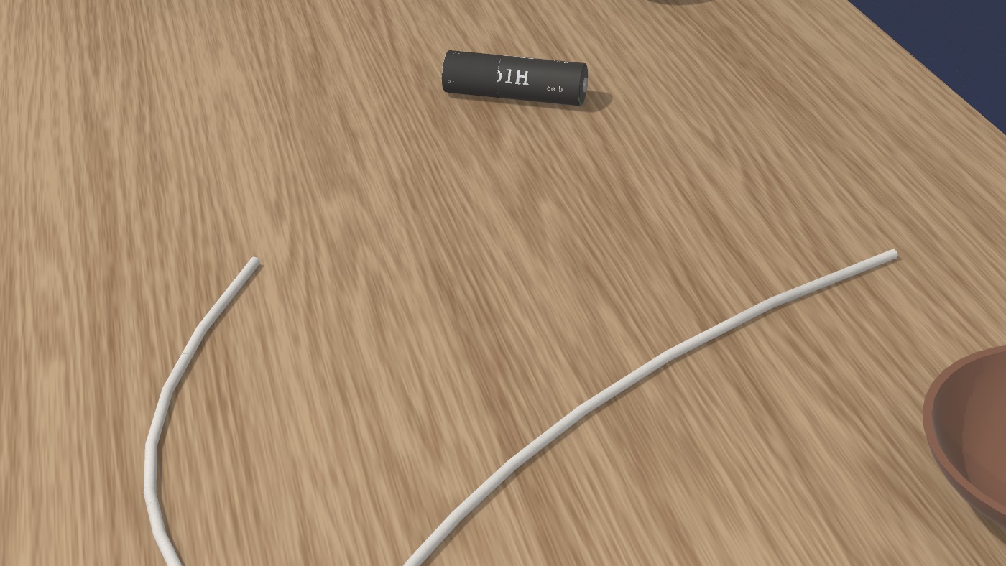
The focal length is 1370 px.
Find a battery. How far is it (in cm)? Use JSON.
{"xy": [514, 77], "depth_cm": 66.7}
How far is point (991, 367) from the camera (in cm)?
47.5
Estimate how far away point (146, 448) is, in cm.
47.6
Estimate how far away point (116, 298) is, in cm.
55.4
